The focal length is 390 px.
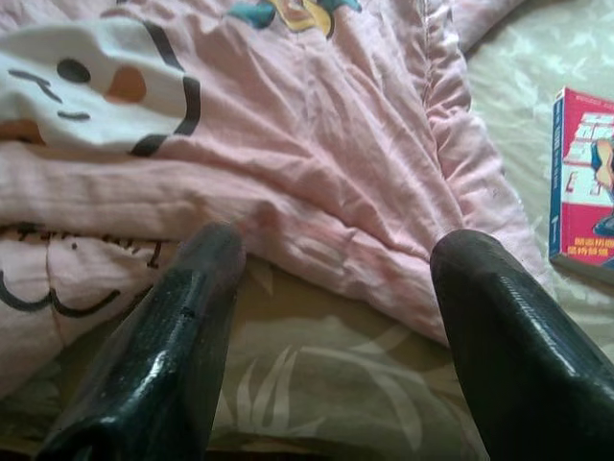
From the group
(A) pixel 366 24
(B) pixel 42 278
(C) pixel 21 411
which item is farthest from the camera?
(A) pixel 366 24

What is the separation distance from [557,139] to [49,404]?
1.323 feet

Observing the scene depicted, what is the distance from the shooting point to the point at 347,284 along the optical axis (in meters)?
0.218

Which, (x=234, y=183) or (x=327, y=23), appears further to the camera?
(x=327, y=23)

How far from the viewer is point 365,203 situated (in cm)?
22.6

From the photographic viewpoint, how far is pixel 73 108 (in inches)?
8.14

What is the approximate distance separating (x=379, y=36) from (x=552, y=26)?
0.241m

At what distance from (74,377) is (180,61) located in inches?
7.78

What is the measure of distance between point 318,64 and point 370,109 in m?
0.046

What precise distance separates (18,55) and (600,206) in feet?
1.300

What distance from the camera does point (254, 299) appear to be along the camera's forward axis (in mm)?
224

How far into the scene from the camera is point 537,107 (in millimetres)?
336

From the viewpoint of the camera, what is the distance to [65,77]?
0.227 m

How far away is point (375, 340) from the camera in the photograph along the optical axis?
22.3 cm

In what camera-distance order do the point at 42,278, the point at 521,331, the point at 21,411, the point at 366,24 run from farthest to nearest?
the point at 366,24 > the point at 21,411 > the point at 42,278 > the point at 521,331

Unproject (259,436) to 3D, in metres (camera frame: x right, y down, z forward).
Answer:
(-0.030, 0.120, 0.227)

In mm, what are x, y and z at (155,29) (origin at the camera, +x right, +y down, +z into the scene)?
(-99, -132, 245)

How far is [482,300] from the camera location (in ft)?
0.241

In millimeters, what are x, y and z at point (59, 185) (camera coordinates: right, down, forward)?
(-125, -24, 190)

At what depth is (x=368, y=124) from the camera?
24.9cm

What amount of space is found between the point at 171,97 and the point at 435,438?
0.829 ft

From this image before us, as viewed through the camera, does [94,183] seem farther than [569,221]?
No
